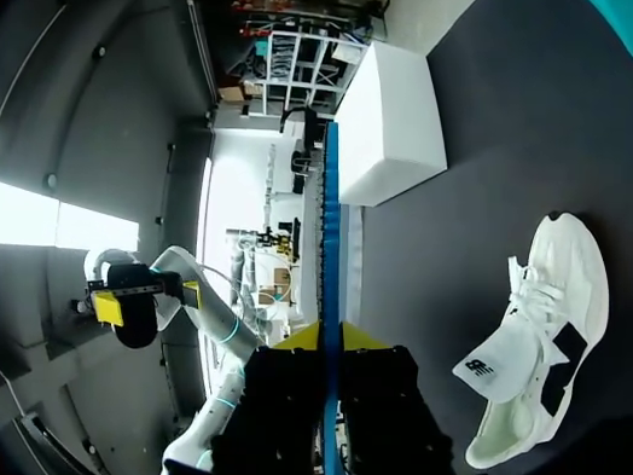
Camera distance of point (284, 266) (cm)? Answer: Approx. 436.1 cm
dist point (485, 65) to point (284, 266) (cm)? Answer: Approx. 423.6 cm
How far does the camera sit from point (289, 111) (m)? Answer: Approx. 3.585 m
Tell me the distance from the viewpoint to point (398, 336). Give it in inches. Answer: Approx. 23.4 in
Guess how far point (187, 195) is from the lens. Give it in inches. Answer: Approx. 170.0 in
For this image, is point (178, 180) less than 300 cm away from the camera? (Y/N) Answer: N
